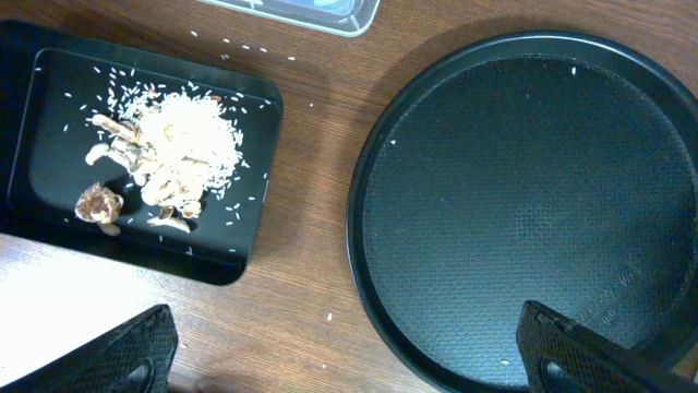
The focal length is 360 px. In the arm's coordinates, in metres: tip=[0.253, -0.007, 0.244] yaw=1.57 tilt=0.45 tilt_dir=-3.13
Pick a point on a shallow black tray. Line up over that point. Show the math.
Shallow black tray: pixel (49, 59)
Where the gripper would land: (350, 230)
Offset right in the image ≈ -0.297 m
Offset up in the image ≈ 0.166 m
Image right, in the arm's axes = (cos(yaw), sin(yaw)) = (cos(1.57), sin(1.57)) = (0.001, 1.000)
Image up, in the arm's axes = (-sin(yaw), cos(yaw)) = (-1.000, 0.001)
Move = offset right · image right + offset up · image up = -0.297 · (0.001, 1.000) + 0.166 · (-1.000, 0.001) = (-0.166, -0.297) m
Target = tip + move = (0.253, -0.007) + (-0.166, -0.297) = (0.087, -0.304) m
Distance to move = √((-0.166)² + (-0.297)²) = 0.340 m
Already lined up (within 0.02 m)? 0.340 ≥ 0.02, so no
